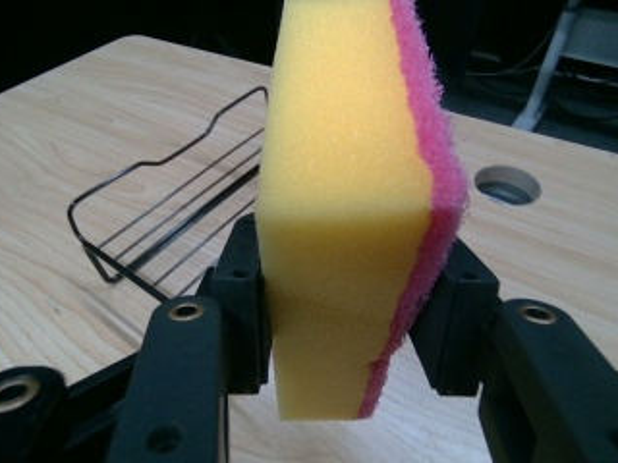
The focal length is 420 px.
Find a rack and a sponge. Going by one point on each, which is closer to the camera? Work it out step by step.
Rack: pixel (153, 217), depth ≈ 33.2 cm
Sponge: pixel (364, 186), depth ≈ 6.4 cm
Depths: 6.4 < 33.2
Closer: sponge
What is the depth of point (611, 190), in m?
0.325
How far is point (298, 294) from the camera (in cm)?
7.7
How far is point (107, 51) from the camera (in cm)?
57.3
